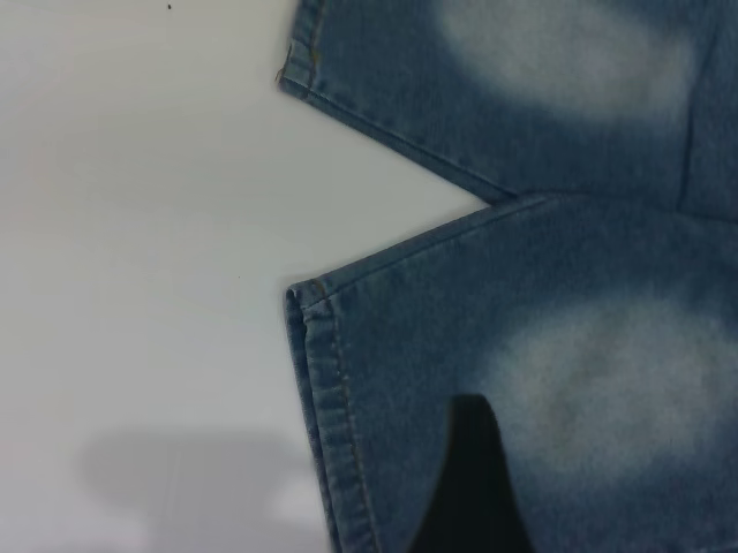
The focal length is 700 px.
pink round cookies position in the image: not in this picture
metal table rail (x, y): not found
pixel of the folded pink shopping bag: not in this picture
